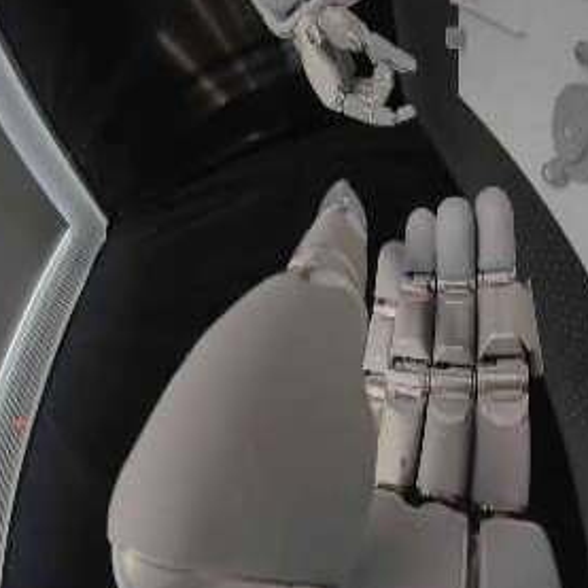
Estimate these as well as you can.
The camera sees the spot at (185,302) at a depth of 1011 mm.
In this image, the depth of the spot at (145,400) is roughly 847 mm.
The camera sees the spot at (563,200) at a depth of 183 mm.
